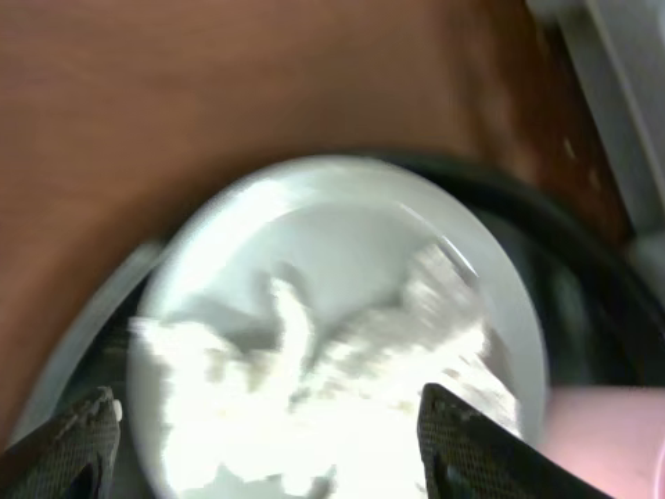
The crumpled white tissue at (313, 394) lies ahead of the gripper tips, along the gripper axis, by 8 cm.
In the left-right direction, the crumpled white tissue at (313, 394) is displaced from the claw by 2 cm right.
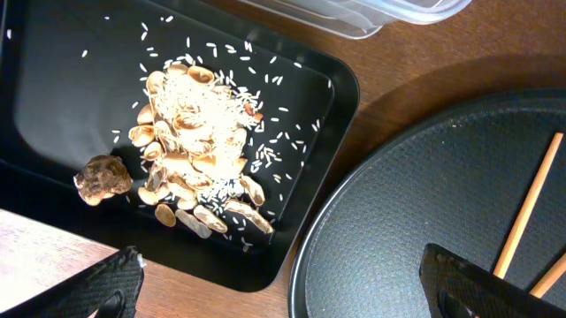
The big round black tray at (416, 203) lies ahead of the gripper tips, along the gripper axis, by 13 cm.
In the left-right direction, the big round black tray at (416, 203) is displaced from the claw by 11 cm right.
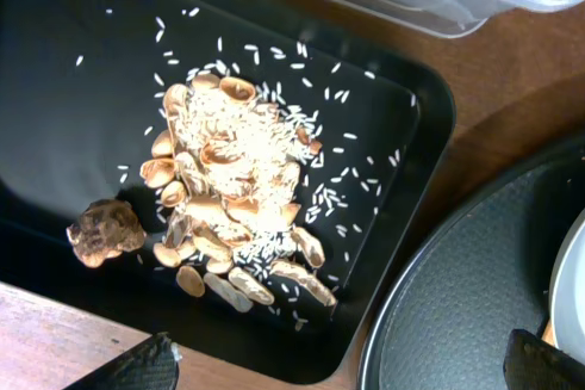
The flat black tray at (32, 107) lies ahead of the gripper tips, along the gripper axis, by 16 cm.
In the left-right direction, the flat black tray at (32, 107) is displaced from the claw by 18 cm left.
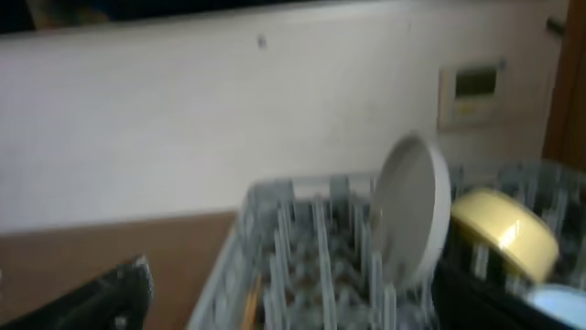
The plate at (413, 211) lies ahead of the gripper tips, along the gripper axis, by 22 cm.
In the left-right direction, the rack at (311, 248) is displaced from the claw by 3 cm right.
